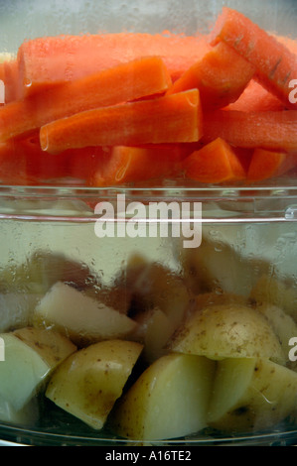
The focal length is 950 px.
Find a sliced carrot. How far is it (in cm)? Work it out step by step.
Pixel: (101, 55)
Edge pixels: (20, 64), (209, 45)
Apparent size = sqrt((209 - 20)**2 + (64 - 45)**2) = 190 px
Physical size ~ 8.5 cm
Depth = focal length * physical size / apparent size = 950 * 8.5 / 190 = 42.5 cm
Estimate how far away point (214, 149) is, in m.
0.420
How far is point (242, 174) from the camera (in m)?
0.429
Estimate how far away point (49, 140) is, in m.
0.424
